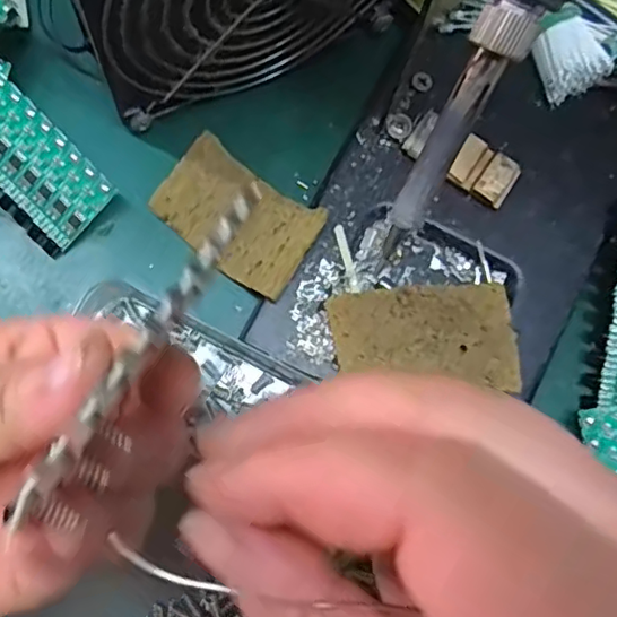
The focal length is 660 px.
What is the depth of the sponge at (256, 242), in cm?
24.6
